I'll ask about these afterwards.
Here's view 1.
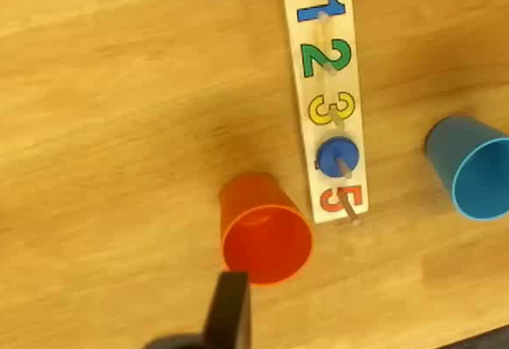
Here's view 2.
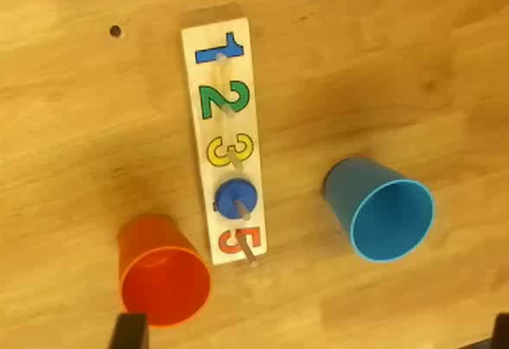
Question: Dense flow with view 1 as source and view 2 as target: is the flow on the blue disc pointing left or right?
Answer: Left

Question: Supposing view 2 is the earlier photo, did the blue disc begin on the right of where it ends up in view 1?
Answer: No

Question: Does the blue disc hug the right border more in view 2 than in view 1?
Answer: No

